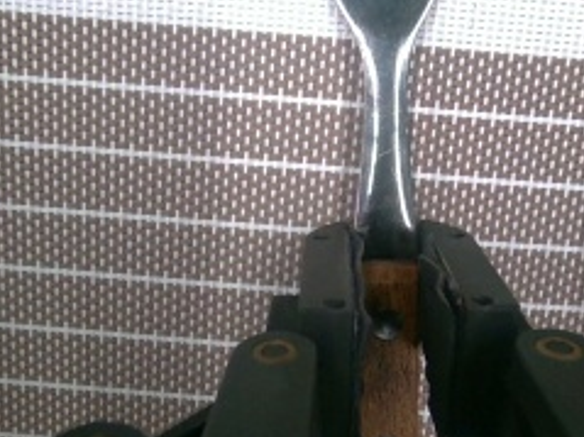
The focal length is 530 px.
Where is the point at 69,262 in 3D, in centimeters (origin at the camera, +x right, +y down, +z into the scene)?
(-4.6, 0.9, 11.3)

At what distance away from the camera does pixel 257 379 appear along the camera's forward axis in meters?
0.065

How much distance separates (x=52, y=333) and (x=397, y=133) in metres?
0.084

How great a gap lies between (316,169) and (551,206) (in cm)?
4.8

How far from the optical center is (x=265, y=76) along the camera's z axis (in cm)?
10.3

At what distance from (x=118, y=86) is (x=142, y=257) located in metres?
0.034

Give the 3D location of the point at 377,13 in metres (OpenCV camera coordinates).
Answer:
(0.013, -0.031, 0.081)

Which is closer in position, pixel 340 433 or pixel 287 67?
pixel 340 433

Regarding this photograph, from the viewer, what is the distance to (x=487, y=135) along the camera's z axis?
0.337 feet

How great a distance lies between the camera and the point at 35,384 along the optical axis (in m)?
0.119

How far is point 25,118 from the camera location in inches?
4.26

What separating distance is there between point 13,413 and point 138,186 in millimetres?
60

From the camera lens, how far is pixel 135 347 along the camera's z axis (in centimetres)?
11.6

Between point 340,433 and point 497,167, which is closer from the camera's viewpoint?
point 340,433

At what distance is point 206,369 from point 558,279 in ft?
0.254

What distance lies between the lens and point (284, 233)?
109mm

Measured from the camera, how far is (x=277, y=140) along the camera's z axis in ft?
0.346

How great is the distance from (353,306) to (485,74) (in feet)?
0.188

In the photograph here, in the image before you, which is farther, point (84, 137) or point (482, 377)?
point (84, 137)

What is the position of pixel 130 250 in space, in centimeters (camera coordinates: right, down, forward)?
(-3.3, 0.7, 11.2)

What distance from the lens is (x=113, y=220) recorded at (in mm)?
111
